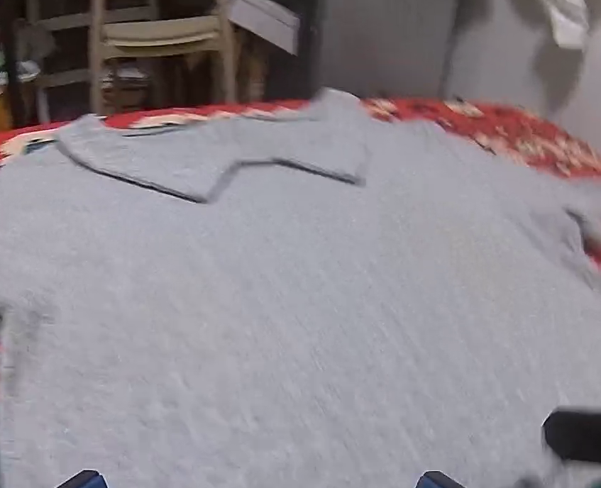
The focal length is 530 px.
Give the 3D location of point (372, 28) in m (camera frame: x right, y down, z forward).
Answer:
(0.243, -0.723, 1.648)

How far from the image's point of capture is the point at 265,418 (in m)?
0.20

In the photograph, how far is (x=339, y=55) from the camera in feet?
5.44

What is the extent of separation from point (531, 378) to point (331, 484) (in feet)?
0.38

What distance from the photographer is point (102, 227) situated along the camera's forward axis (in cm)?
30.6

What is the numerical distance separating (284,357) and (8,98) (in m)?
1.54

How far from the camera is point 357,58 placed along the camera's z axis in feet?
5.54

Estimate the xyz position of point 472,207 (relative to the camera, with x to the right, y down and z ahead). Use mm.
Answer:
(126, -30, 377)

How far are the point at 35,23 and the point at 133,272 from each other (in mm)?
1706

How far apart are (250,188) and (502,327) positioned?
191 mm

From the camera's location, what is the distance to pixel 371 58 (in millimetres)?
1704

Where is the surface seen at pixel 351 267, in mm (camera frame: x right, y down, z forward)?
(28, 12, 292)

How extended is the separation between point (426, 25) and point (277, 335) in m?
1.74

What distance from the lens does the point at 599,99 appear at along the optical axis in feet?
4.30

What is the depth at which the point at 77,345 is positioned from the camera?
218 millimetres

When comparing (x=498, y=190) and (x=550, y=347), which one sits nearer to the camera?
(x=550, y=347)

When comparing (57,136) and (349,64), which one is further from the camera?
(349,64)

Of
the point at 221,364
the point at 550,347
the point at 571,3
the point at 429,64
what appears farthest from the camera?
the point at 429,64

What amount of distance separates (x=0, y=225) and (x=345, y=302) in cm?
22.1

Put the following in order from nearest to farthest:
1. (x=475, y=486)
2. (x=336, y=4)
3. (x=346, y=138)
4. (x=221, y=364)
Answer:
(x=475, y=486) → (x=221, y=364) → (x=346, y=138) → (x=336, y=4)

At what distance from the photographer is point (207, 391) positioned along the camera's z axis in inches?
8.05

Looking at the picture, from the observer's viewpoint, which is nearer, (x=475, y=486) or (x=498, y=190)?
(x=475, y=486)

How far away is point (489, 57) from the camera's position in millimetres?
1693
